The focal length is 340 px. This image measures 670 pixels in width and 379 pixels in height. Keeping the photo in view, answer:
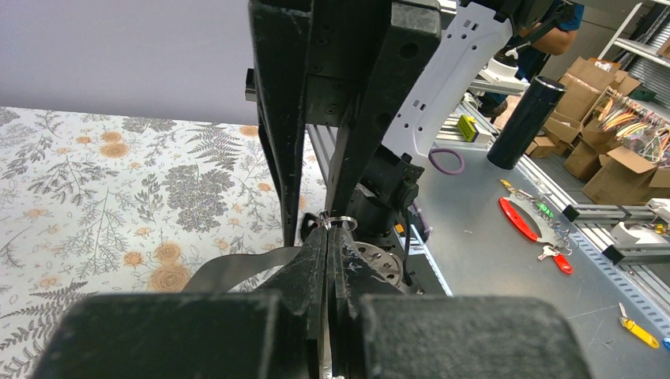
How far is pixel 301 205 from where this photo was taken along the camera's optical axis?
55.6 cm

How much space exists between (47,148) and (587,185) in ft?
10.564

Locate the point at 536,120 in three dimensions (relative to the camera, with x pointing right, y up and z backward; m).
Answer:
(0.440, 0.160, -0.740)

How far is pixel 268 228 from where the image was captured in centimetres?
50.0

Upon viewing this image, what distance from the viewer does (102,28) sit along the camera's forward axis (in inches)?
21.87

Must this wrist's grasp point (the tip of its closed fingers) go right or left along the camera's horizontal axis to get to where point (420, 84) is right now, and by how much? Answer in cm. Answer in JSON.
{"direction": "right", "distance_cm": 10.7}

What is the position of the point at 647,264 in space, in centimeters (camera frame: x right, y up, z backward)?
(60.6, -14.0, -65.5)

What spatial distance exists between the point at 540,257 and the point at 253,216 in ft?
1.622

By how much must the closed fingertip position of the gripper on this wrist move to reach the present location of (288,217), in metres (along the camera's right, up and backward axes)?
(-0.021, 0.007, -0.019)

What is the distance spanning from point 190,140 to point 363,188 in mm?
336

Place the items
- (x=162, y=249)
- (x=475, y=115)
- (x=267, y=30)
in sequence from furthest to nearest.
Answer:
(x=475, y=115), (x=162, y=249), (x=267, y=30)

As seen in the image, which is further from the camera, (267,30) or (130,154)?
(130,154)

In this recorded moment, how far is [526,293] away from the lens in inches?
20.40

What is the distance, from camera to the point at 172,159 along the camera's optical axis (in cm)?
56.6

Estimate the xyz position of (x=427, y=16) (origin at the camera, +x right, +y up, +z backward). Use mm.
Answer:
(33, 63, -121)

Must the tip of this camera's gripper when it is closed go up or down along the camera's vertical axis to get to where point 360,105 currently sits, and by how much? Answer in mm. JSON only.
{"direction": "up", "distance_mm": 56}

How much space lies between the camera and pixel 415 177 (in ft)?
1.484

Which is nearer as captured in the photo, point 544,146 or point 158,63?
point 158,63

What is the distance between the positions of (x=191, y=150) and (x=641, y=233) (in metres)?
0.927

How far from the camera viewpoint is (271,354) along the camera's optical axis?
3.3cm

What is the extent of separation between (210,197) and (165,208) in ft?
0.215

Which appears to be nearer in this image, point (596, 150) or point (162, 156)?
point (162, 156)

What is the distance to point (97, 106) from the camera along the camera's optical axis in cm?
62.9

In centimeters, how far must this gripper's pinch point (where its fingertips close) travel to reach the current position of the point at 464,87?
33.6

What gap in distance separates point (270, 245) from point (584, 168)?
3211 mm

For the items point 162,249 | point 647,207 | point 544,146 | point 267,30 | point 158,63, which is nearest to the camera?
point 267,30

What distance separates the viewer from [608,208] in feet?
2.470
